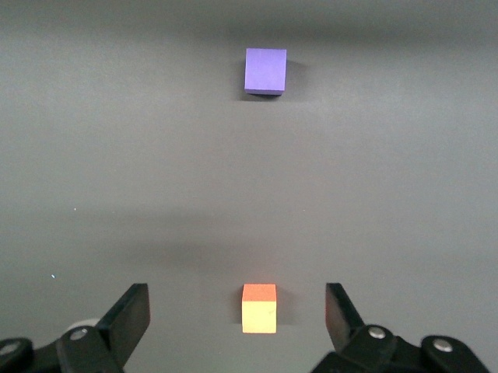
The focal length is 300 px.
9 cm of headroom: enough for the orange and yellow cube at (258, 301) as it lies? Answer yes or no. Yes.
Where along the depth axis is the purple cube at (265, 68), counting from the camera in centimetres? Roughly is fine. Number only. 45
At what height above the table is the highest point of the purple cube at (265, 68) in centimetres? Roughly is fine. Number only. 6
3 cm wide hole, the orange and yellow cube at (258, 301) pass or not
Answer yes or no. No.
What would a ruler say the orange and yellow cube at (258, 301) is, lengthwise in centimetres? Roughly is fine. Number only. 8
